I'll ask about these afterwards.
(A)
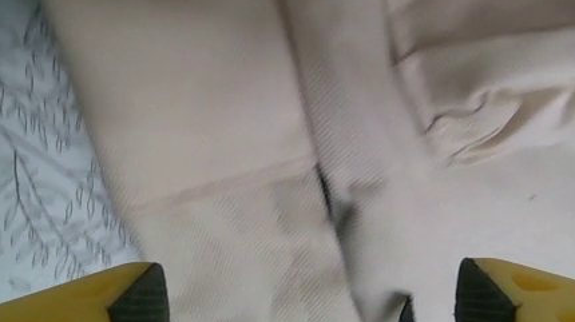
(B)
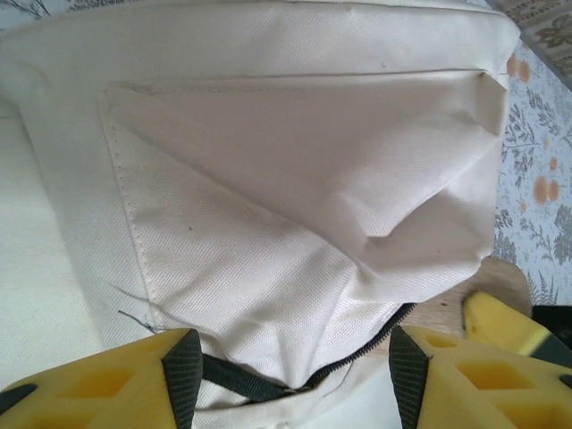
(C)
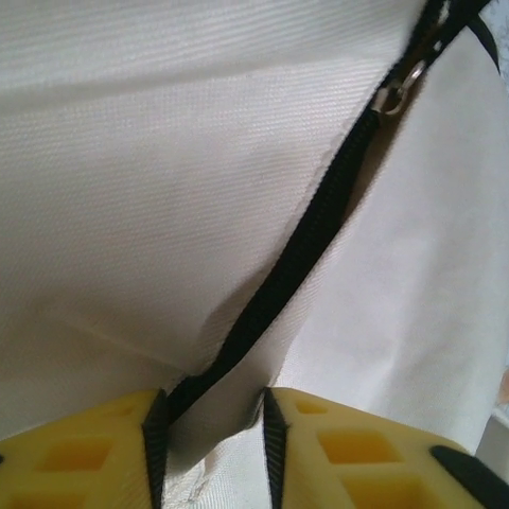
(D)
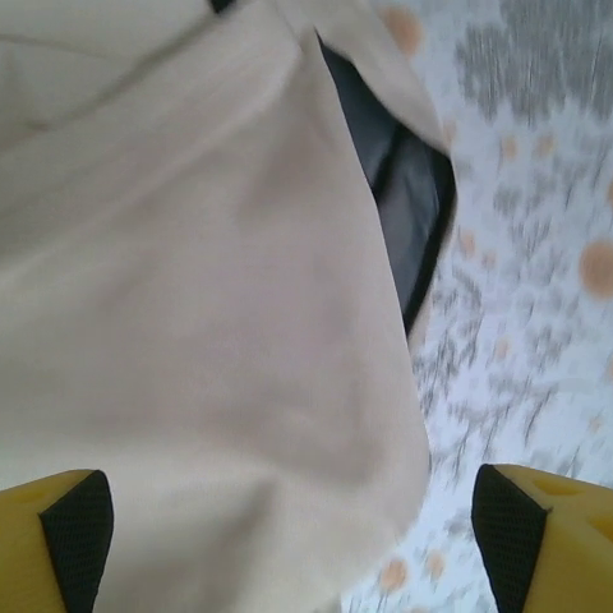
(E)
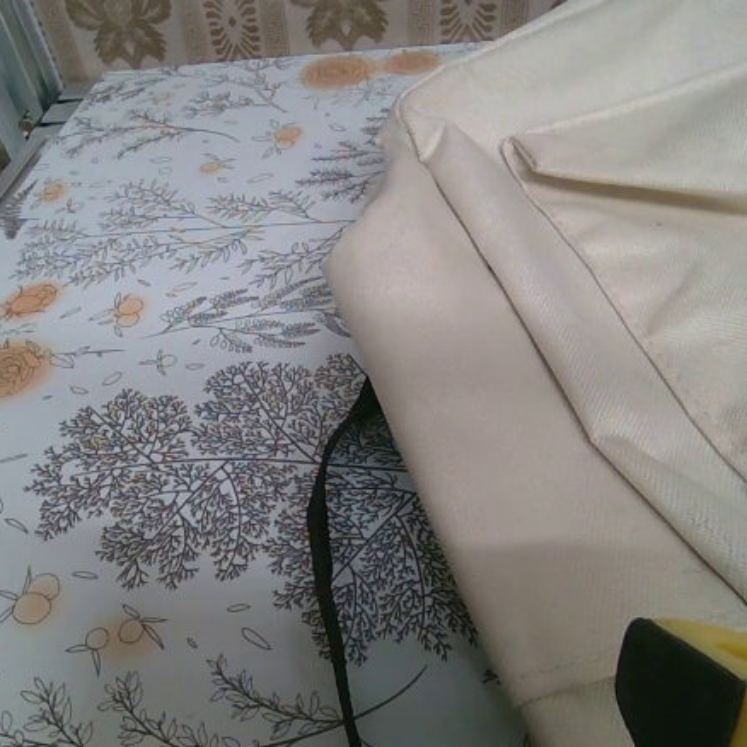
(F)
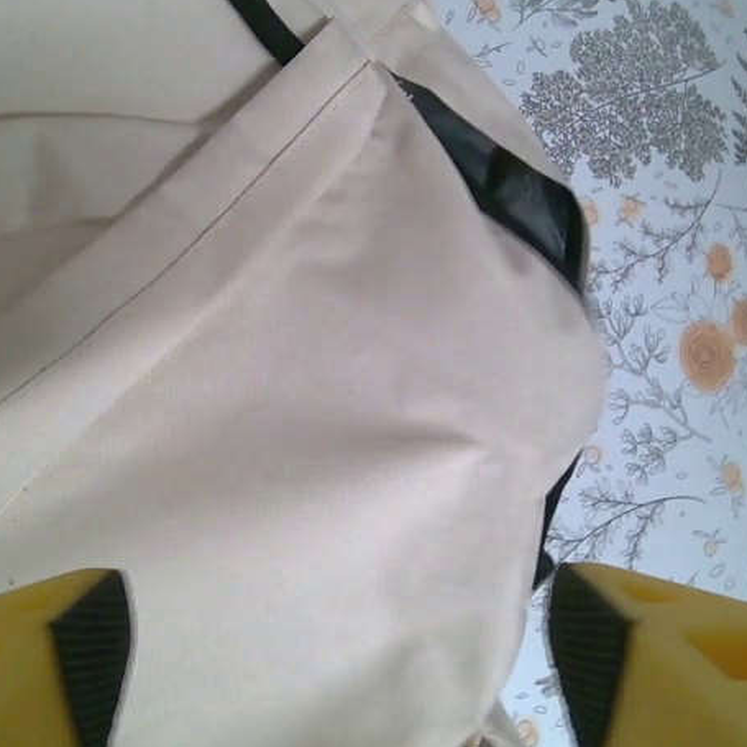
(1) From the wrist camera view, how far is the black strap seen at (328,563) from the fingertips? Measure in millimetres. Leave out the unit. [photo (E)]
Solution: 84
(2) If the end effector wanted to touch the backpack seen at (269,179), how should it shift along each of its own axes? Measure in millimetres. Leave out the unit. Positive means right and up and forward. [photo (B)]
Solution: -11, 19, 75
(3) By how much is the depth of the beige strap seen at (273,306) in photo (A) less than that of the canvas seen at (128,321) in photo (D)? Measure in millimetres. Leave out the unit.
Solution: 46
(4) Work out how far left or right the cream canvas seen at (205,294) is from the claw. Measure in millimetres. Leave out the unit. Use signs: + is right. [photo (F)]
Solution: -42
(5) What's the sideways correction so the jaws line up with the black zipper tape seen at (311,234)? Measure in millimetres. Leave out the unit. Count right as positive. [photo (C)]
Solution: 29
